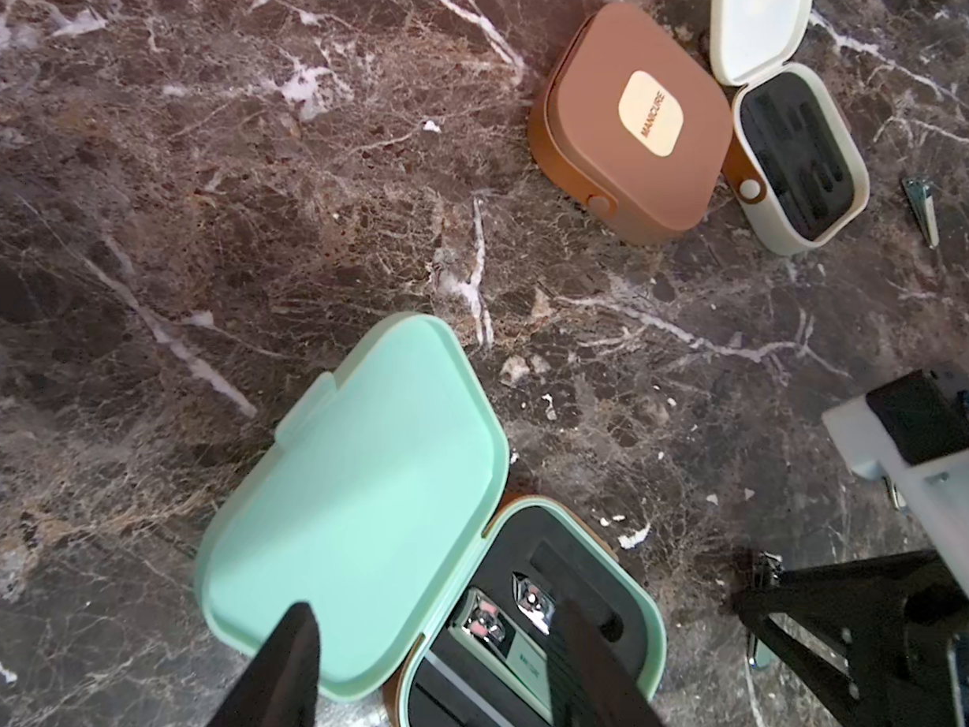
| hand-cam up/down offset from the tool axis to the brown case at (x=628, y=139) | Up by 1.8 inches |
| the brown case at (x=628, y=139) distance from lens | 11.0 inches |
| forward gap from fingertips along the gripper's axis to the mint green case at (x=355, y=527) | 2.6 inches |
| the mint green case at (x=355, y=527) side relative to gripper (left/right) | Left |
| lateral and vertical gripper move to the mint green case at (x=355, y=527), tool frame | Left by 1.0 inches / down by 1.8 inches |
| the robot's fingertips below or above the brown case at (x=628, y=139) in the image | Below |
